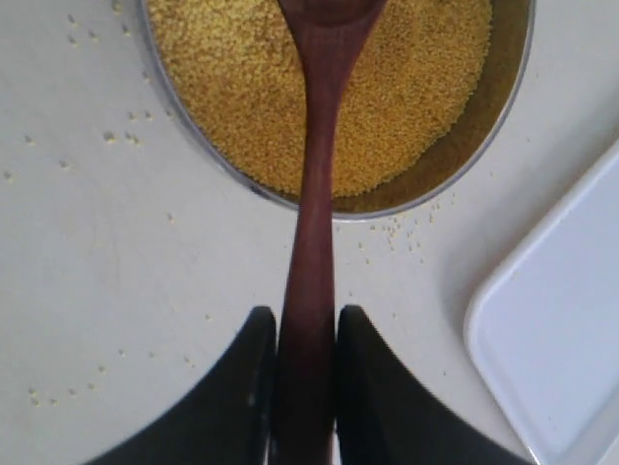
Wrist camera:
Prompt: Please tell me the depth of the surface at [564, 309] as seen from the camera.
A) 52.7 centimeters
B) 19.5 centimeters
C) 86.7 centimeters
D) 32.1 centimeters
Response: D)

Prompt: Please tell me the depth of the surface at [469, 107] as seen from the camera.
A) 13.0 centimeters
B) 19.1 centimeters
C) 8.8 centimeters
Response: B)

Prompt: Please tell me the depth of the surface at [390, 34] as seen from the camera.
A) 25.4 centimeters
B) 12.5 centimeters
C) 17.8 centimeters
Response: C)

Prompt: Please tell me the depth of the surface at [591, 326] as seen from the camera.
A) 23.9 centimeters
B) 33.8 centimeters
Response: B)

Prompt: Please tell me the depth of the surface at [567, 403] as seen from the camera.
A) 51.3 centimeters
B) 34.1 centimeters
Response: B)

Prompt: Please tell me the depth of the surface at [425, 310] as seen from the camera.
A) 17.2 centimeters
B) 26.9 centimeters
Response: B)

